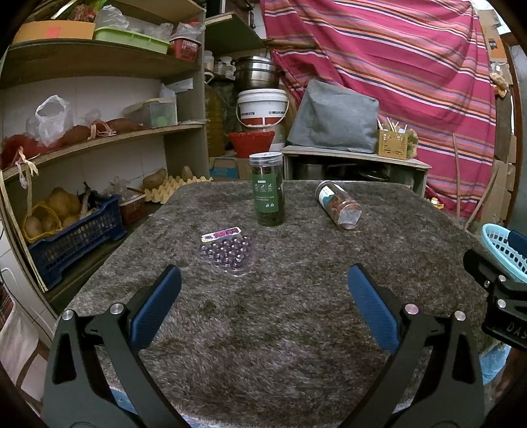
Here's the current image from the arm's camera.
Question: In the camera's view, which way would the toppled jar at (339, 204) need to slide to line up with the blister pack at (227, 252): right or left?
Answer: Left.

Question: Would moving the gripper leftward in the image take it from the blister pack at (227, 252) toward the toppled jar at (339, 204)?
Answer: No.

